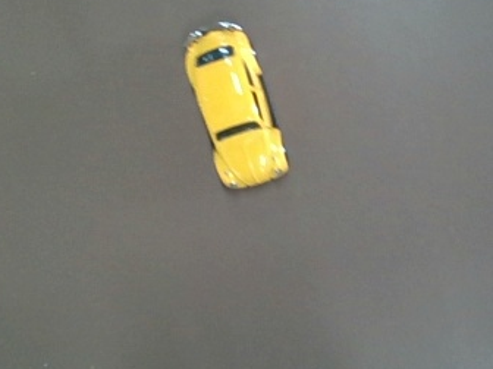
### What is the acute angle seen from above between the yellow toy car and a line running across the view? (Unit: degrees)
about 73°

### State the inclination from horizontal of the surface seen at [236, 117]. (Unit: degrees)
about 5°

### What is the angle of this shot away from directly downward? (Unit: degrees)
about 9°

